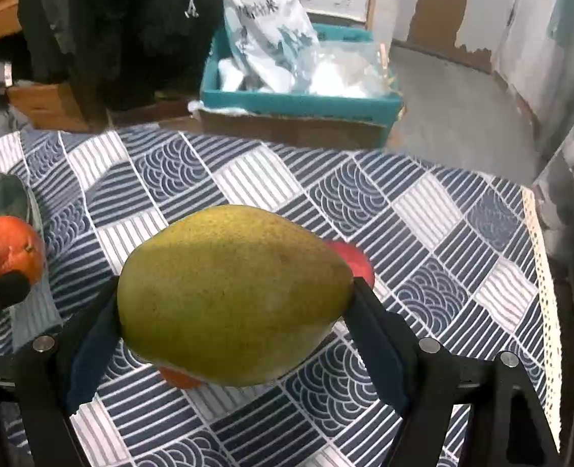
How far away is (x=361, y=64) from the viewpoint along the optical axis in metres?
0.475

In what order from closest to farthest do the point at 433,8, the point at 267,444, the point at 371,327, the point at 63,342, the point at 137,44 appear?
the point at 63,342 < the point at 371,327 < the point at 267,444 < the point at 137,44 < the point at 433,8

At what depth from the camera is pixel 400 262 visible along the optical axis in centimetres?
32.8

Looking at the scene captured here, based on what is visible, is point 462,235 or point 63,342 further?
point 462,235

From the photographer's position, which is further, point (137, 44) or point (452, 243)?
point (137, 44)

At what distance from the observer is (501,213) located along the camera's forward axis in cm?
35.2

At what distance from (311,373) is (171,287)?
21.8 cm

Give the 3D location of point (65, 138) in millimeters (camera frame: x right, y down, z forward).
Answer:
(-304, -127, 339)

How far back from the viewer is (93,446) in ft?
0.602

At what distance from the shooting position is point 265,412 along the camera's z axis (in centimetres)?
23.9

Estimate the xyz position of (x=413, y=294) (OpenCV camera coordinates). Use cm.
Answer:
(13.6, 6.7, 31.1)

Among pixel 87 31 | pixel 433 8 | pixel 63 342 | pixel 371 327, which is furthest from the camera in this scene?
pixel 433 8

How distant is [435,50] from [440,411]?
71.79 inches

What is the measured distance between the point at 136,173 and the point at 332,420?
334 mm

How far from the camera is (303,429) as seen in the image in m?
0.233

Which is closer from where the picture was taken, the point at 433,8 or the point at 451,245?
the point at 451,245

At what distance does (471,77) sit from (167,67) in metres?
1.530

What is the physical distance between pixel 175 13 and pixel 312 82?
1.017 ft

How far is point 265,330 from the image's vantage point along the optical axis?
90 mm

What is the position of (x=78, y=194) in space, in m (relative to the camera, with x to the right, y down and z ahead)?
(-0.248, -0.042, 0.313)

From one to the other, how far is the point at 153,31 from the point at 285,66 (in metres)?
0.299

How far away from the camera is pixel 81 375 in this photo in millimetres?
64

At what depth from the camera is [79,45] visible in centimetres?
42.9
